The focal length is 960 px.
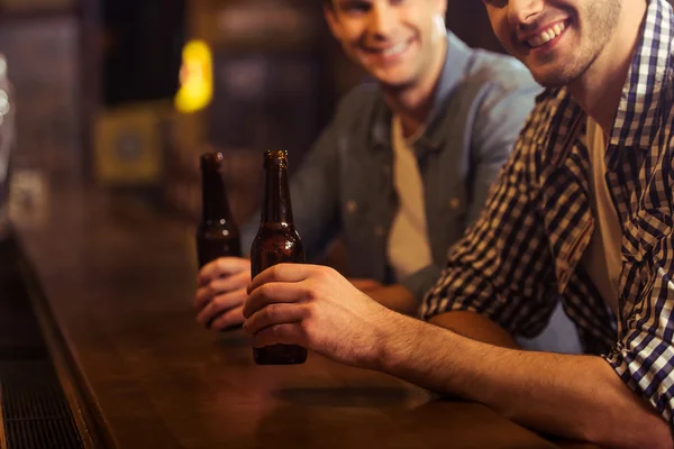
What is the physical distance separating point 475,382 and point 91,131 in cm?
624

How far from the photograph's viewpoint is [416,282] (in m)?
1.76

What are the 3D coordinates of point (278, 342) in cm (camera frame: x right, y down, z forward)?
(-7, 15, 119)

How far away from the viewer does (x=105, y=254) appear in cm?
265

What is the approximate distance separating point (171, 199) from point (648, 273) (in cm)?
581

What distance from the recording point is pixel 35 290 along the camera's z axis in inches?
86.0

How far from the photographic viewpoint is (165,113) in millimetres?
7074

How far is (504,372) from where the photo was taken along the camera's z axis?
3.58 feet

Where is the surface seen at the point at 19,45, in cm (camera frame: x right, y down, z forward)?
(-233, -132, 703)

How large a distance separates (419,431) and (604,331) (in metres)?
0.63

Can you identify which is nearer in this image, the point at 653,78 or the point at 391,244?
the point at 653,78

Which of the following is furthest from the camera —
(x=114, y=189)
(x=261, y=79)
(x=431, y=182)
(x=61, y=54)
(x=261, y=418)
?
(x=261, y=79)

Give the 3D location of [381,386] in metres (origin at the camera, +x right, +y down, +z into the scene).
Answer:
(0.05, 0.20, 1.18)

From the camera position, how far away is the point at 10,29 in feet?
23.0

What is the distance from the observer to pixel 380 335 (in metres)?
1.16

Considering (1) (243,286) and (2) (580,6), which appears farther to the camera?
(1) (243,286)

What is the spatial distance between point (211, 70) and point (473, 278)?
23.7 ft

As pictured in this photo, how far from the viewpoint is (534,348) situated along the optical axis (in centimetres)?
179

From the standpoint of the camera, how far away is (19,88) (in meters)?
6.94

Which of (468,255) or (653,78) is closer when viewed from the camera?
(653,78)

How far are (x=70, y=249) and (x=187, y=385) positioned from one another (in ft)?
5.43

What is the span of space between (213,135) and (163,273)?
646 centimetres

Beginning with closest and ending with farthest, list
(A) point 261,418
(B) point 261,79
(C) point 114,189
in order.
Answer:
(A) point 261,418, (C) point 114,189, (B) point 261,79
